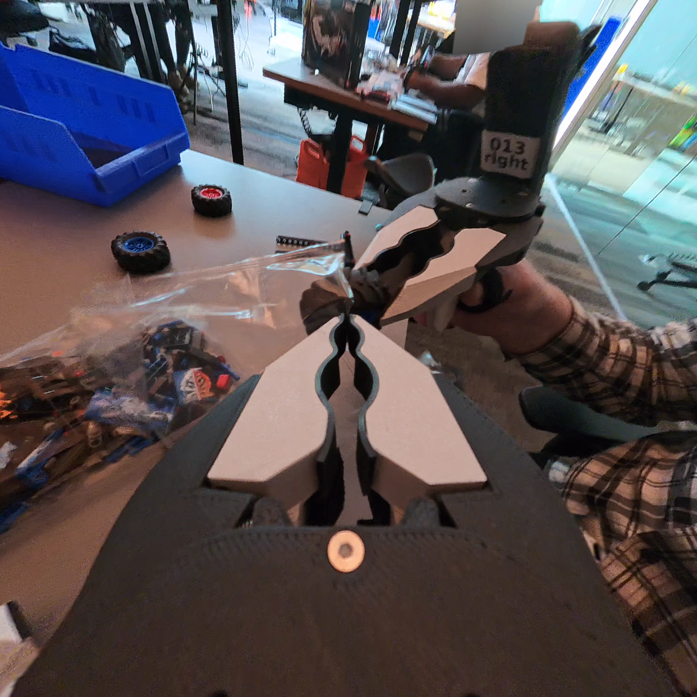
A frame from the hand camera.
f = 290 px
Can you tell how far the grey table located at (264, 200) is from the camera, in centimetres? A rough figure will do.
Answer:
50 centimetres
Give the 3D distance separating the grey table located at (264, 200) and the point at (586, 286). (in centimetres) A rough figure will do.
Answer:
235 centimetres
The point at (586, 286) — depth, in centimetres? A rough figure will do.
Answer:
202 centimetres
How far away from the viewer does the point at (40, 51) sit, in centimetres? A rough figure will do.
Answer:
45 centimetres
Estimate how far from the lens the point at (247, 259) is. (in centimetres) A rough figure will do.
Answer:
40 centimetres
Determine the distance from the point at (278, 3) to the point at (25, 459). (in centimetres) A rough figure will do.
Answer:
674 centimetres
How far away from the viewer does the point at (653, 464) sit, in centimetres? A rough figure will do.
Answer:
31 centimetres
